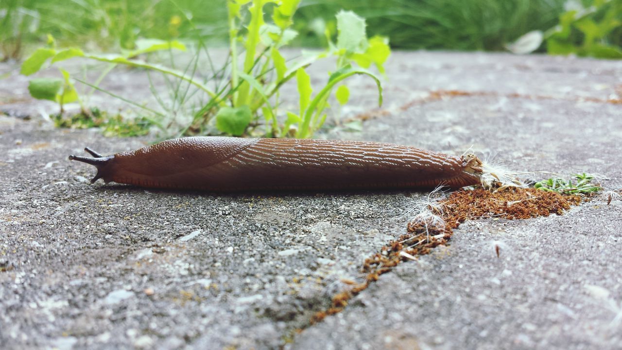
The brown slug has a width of 14 mm.
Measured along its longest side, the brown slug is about 118 mm.
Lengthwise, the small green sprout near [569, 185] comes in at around 19 mm.
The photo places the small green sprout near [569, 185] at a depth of 187 mm.
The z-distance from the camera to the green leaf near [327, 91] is 216 mm.
